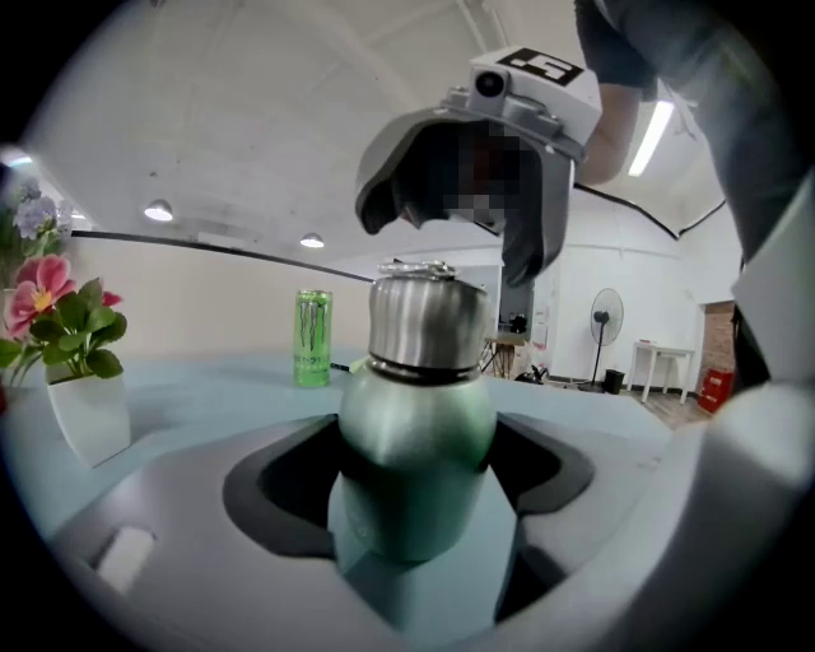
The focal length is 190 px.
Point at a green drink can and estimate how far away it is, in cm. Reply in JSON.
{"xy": [313, 335], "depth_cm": 25.3}
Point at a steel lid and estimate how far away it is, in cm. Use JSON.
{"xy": [427, 324], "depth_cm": 7.5}
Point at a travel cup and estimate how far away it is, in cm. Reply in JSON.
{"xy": [414, 438], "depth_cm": 7.1}
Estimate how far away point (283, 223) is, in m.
4.553
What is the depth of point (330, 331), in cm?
28.1
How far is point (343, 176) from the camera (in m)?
3.172
